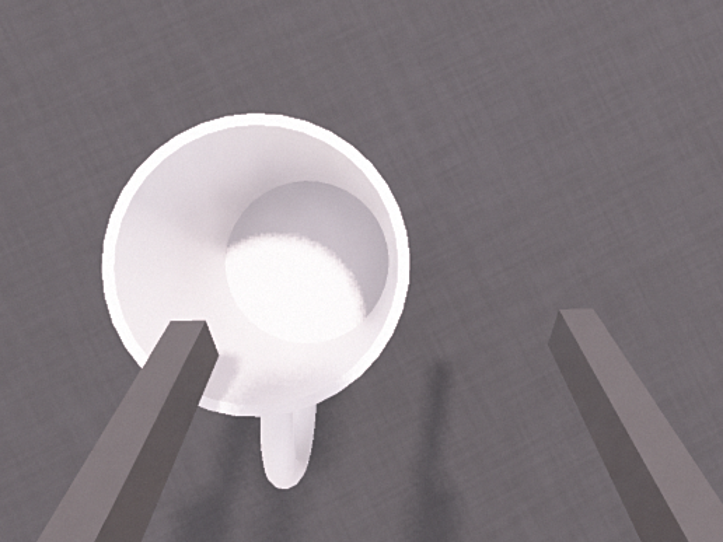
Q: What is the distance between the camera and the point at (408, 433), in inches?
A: Approx. 7.8in
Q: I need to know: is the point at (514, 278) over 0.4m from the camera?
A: No
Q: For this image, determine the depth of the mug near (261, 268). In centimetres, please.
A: Approx. 19.3cm
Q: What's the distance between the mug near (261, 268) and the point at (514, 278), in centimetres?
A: Approx. 12.6cm
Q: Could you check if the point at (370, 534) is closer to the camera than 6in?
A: No
